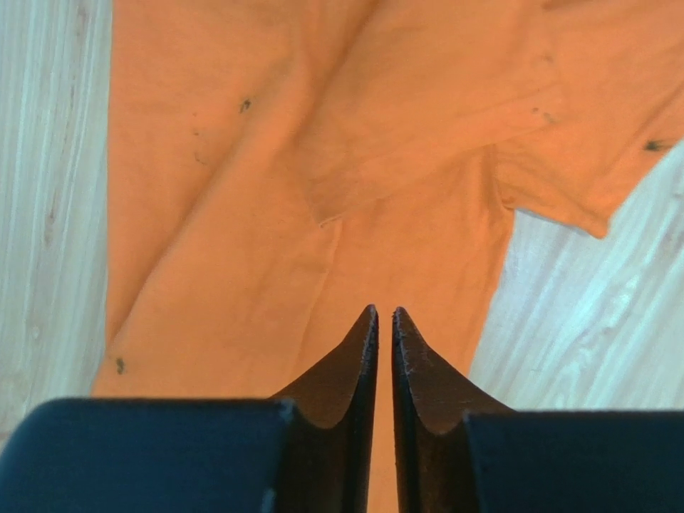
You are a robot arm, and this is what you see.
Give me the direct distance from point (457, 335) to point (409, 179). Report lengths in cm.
Somewhere around 10.7 cm.
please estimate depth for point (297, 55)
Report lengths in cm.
Looks like 27.1 cm.
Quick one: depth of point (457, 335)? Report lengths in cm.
29.8 cm.
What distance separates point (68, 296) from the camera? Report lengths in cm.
The depth is 33.6 cm.
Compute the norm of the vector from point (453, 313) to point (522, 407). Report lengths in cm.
About 8.5 cm, straight-line.
